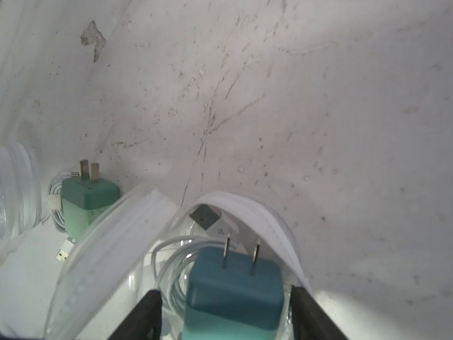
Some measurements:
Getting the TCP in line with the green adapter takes 10.0 centimetres to the left and 0.9 centimetres up.
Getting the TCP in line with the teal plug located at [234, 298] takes 0.4 centimetres to the right and 0.6 centimetres up.
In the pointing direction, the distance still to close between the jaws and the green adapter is 7.2 centimetres.
